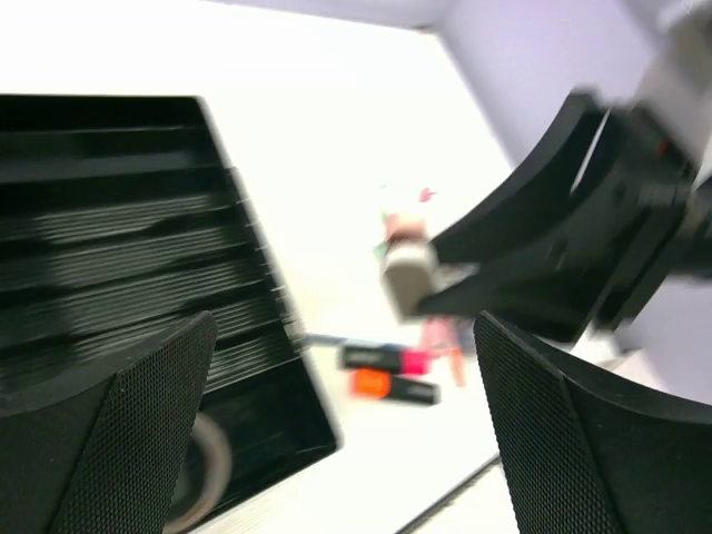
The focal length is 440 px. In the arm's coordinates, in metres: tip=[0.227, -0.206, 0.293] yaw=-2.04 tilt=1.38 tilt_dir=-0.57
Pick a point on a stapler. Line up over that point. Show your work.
Stapler: pixel (407, 261)
Spot straight below the gripper: (207, 438)
Gap right in the image ≈ 0.041 m
Gap up in the image ≈ 0.050 m
Image right, in the arm's axes = (cos(yaw), sin(yaw)) = (cos(-2.04), sin(-2.04)) = (-0.452, -0.892)
Image up, in the arm's axes = (-sin(yaw), cos(yaw)) = (0.892, -0.452)
Move = gap right × image right + gap up × image up = 0.041 × (-0.452, -0.892) + 0.050 × (0.892, -0.452) = (0.026, -0.059) m
Target = tip + move = (0.227, -0.206) + (0.026, -0.059) = (0.253, -0.265) m
Length of the move = √(0.026² + (-0.059)²) = 0.064 m
Lined up already (within 0.02 m)? 0.064 ≥ 0.02, so no
